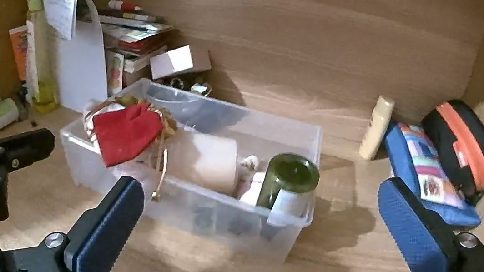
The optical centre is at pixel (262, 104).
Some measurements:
Query: Relative to the camera, what is the 3D location of the cream tube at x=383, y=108? Give three values in centimeters along the axes x right, y down, z forward.
Result: [18.0, 0.8, 37.9]
Query: Estimate the offset from the camera to the green jar in centimeters, expressed along x right, y down, z forward.
Result: [2.6, 5.6, 20.9]
